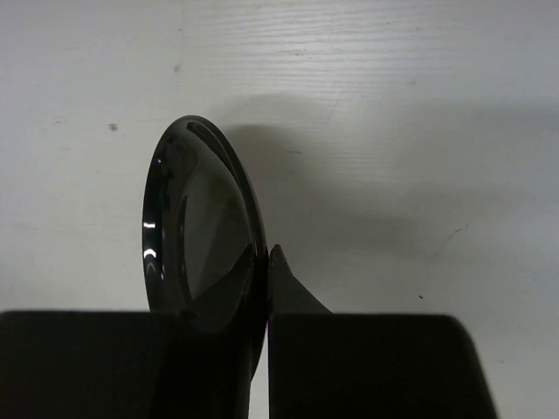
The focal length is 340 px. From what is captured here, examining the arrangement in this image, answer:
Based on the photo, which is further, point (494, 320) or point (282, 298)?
point (494, 320)

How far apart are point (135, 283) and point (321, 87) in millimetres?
234

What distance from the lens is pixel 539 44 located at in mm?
164

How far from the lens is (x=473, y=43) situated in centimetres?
17.1

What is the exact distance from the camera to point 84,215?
302mm

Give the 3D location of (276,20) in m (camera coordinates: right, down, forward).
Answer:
(-0.002, -0.113, 0.197)

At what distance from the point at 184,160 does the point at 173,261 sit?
64 millimetres

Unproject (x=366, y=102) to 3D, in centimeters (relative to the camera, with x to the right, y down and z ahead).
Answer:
(5.0, -6.5, 19.7)

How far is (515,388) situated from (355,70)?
0.761 feet

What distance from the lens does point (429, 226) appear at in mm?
210

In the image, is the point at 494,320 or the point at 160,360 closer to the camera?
the point at 160,360

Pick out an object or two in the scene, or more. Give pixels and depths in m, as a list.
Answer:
- black plate [199, 223]: 0.205 m

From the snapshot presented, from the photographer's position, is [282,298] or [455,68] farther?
[455,68]

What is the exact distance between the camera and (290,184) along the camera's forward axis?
0.752 ft

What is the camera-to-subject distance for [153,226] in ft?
0.742

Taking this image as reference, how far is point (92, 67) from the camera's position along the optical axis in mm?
247

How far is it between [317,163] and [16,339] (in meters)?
0.198

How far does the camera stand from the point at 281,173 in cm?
22.8
